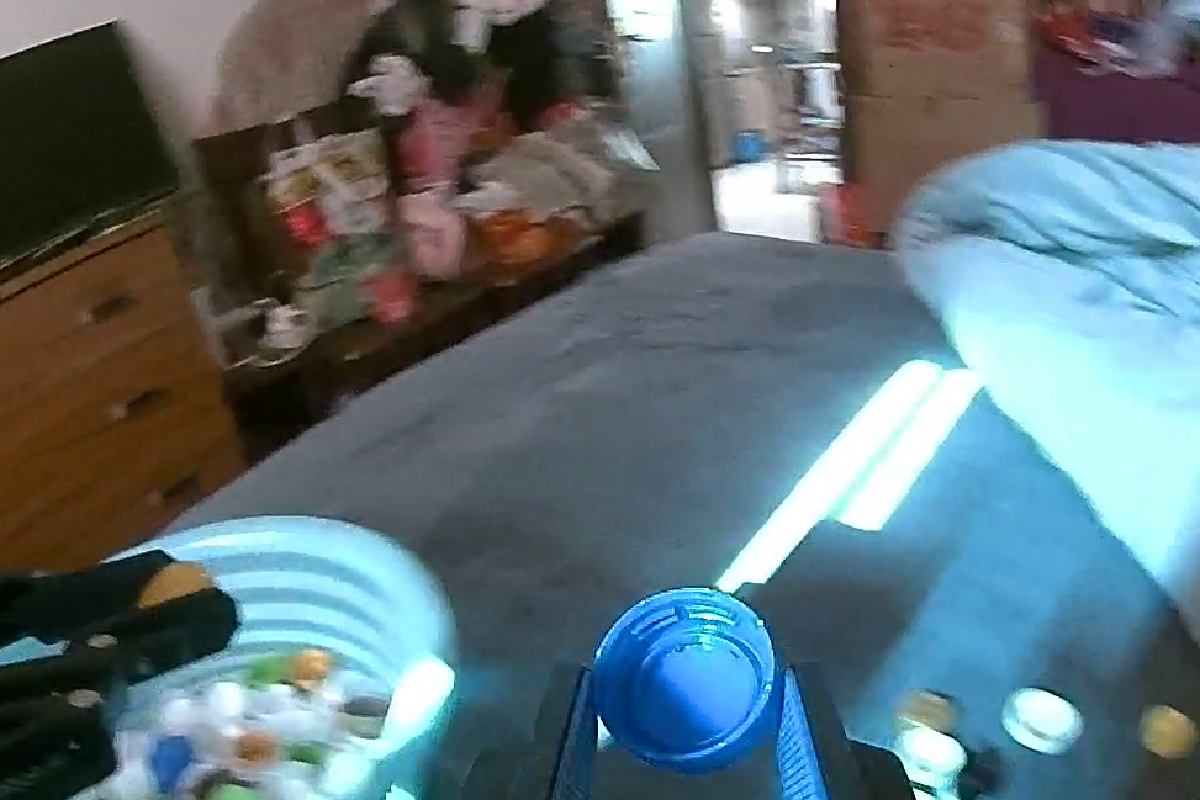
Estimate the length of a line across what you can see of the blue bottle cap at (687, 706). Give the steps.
True size ~ 3.0 cm
Edges: (687, 588), (687, 771)
Size in the image = 771 - 588 = 183 px
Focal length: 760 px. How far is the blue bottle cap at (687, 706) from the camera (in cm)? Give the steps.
Depth = focal length * true size / size in the image = 760 * 3.0 / 183 = 12.5 cm
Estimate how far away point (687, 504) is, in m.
0.634
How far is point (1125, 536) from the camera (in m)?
0.521
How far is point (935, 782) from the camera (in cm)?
36.5
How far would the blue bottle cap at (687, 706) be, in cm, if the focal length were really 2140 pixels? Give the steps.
Depth = focal length * true size / size in the image = 2140 * 3.0 / 183 = 35.1 cm
